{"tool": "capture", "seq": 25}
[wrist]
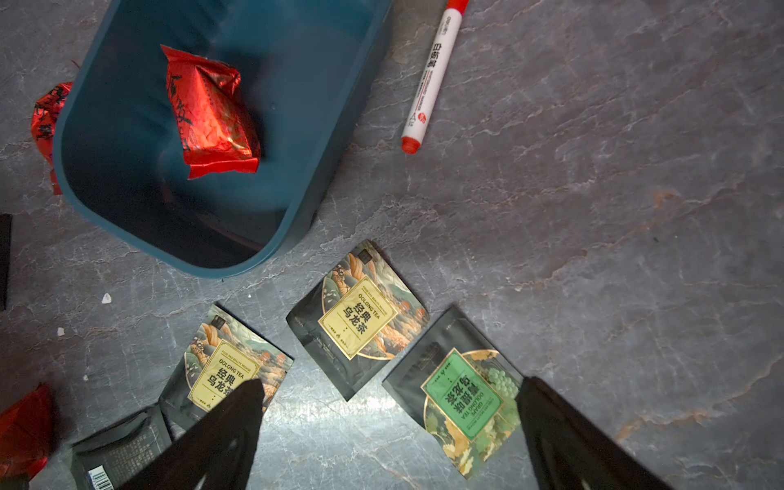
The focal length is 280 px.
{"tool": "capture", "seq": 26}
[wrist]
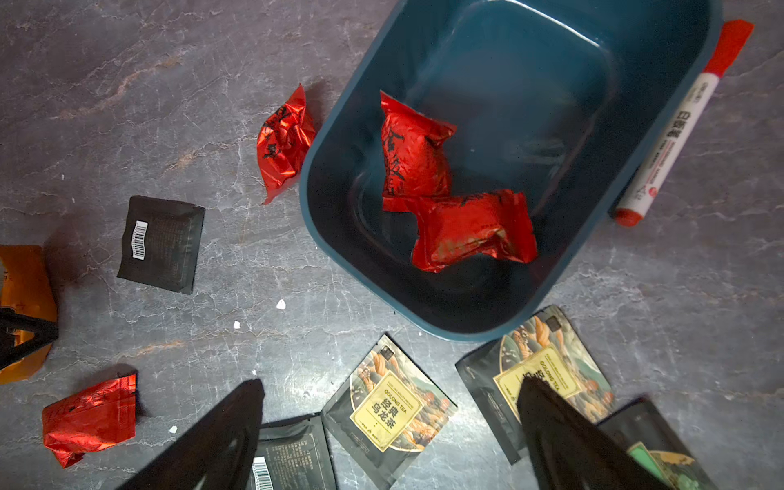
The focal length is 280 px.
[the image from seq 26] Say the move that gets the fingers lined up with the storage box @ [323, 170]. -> Left by 4.6 centimeters; up by 4.2 centimeters
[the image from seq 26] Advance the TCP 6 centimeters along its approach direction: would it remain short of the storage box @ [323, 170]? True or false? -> True
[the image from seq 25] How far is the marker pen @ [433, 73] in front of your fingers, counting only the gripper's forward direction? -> 17.7 centimeters
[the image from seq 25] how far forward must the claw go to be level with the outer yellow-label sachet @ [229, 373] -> 8.8 centimeters
